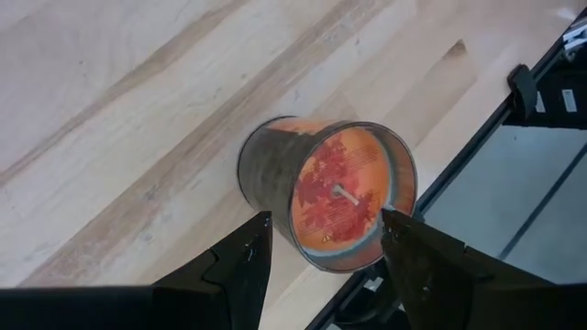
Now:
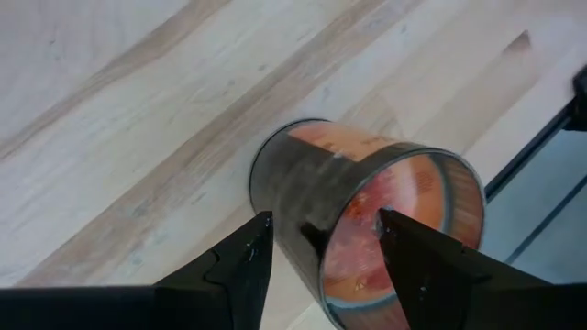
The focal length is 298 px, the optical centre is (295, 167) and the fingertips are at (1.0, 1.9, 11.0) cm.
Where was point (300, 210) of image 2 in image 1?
[274, 174]
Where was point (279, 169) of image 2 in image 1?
[259, 152]
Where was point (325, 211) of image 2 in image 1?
[291, 173]
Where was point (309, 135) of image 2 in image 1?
[282, 125]
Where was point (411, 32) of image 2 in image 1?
[363, 44]
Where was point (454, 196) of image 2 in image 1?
[396, 164]
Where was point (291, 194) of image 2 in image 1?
[268, 167]
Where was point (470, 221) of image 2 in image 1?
[408, 184]
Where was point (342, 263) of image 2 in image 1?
[311, 218]
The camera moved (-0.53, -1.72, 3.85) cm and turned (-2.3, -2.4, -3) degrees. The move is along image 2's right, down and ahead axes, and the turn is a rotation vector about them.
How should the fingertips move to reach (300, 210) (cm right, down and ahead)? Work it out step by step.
Match in image 1: (274, 174)
Lens distortion: small
With the camera's turn undone = (274, 174) rotated by (2.3, 2.4, 3) degrees = (286, 161)
Disparity in y = 161 - 210 = -49 px
Pixels from centre = 161 - 167 = -6 px
Depth = (focal length * move down - pixels from centre * move ahead) / disparity = (298 * (-1.72) - (-6) * 3.85) / (-49) = (-512.56 - (-23.1)) / (-49) = -489.46 / (-49) = 10.0 cm
Right of the camera = (x - centre x) * depth / focal length = (300 - 295) * 10.0 / 298 = 0.2 cm
Down from the camera = (y - centre y) * depth / focal length = (210 - 167) * 10.0 / 298 = 1.4 cm
Offset = (right, down, depth) - fingertips = (0.2, 1.4, 10.0) - (1.0, 1.9, 11.0) = (-0.8, -0.5, -1.0) cm
Between the fingers? yes
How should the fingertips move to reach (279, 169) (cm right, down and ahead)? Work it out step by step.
Match in image 1: (259, 152)
Lens distortion: small
With the camera's turn undone = (259, 152) rotated by (2.3, 2.4, 3) degrees = (273, 139)
Disparity in y = 139 - 169 = -30 px
Pixels from centre = 139 - 167 = -28 px
Depth = (focal length * move down - pixels from centre * move ahead) / disparity = (298 * (-1.72) - (-28) * 3.85) / (-30) = (-512.56 - (-107.8)) / (-30) = -404.76 / (-30) = 13.5 cm
Right of the camera = (x - centre x) * depth / focal length = (279 - 295) * 13.5 / 298 = -0.7 cm
Down from the camera = (y - centre y) * depth / focal length = (169 - 167) * 13.5 / 298 = 0.1 cm
Offset = (right, down, depth) - fingertips = (-0.7, 0.1, 13.5) - (1.0, 1.9, 11.0) = (-1.7, -1.8, 2.5) cm
Between the fingers? no
